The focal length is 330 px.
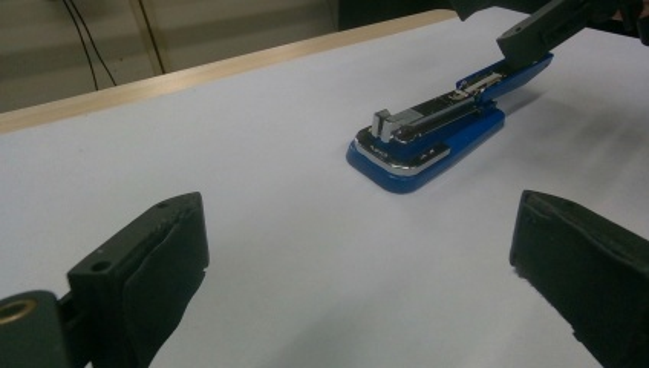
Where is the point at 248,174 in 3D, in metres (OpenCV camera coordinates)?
(-0.051, -0.007, 0.224)

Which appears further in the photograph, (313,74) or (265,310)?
(313,74)

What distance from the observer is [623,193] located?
0.211 m

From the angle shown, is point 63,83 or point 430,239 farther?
point 63,83

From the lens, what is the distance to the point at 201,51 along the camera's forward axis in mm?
1357

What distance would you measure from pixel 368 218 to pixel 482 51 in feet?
1.021

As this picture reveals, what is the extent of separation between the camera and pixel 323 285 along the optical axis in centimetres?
16.2

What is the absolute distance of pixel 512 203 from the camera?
204 mm

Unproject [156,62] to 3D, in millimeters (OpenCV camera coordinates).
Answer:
(-643, -467, 1264)

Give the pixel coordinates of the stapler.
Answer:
(427, 138)

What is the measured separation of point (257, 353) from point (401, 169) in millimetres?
129

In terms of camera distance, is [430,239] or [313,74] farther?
[313,74]

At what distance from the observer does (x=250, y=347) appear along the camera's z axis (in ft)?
0.459

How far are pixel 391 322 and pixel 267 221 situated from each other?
0.087m

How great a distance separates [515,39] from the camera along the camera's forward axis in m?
0.190

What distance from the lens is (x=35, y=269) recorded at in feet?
0.551

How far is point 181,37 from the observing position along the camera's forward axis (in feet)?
4.206

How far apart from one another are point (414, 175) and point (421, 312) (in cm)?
8.6
